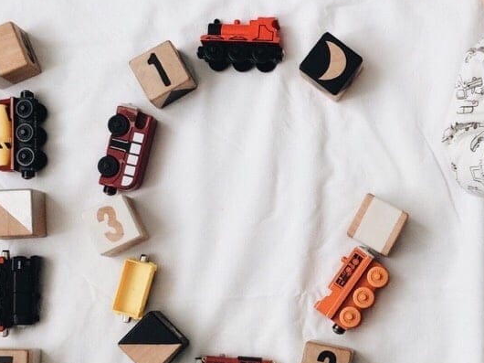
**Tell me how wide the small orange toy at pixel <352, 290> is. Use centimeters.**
4.0 centimeters

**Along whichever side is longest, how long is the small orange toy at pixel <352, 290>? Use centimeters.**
6.7 centimeters

